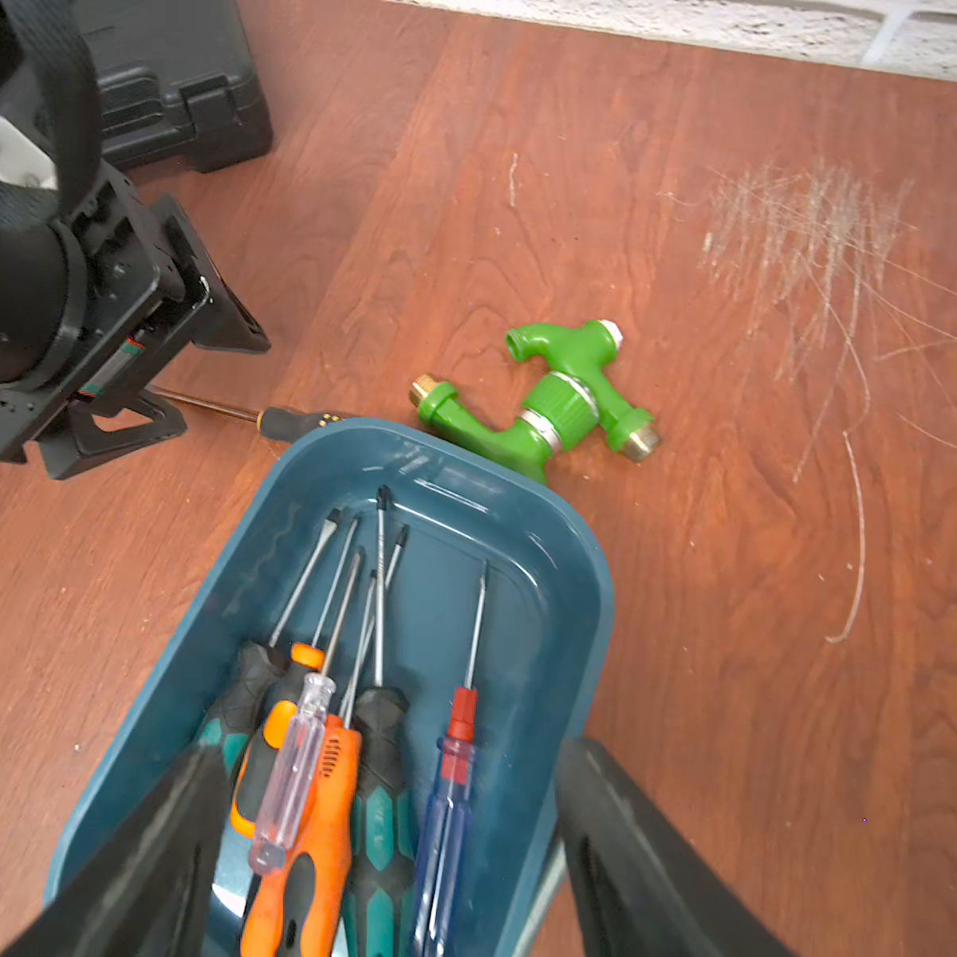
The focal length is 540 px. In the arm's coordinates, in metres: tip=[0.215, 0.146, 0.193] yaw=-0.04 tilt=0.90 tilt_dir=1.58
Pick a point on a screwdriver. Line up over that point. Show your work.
Screwdriver: pixel (439, 862)
Spot straight below the gripper: (430, 757)
Offset right in the image ≈ 0.004 m
Offset up in the image ≈ -0.038 m
Image right, in the arm's axes = (cos(yaw), sin(yaw)) = (cos(-0.04), sin(-0.04)) = (0.999, -0.040)
Image up, in the arm's axes = (-sin(yaw), cos(yaw)) = (0.040, 0.999)
Move = offset right × image right + offset up × image up = 0.004 × (0.999, -0.040) + (-0.038) × (0.040, 0.999) = (0.002, -0.038) m
Target = tip + move = (0.215, 0.146) + (0.002, -0.038) = (0.217, 0.108) m
Distance to move = √(0.002² + (-0.038)²) = 0.038 m
Lined up already (within 0.02 m)? 0.038 ≥ 0.02, so no
